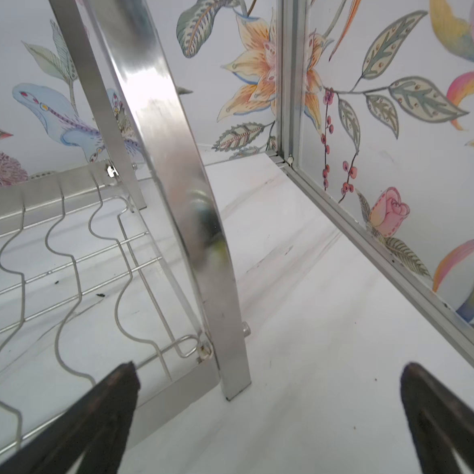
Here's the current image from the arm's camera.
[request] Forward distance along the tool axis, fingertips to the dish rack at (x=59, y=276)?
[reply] approx. 166 mm
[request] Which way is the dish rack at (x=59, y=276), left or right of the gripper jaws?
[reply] left
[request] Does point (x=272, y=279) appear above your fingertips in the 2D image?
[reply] yes
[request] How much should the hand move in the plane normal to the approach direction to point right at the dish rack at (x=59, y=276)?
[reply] left 208 mm and down 82 mm
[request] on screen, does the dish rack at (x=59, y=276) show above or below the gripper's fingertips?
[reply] above
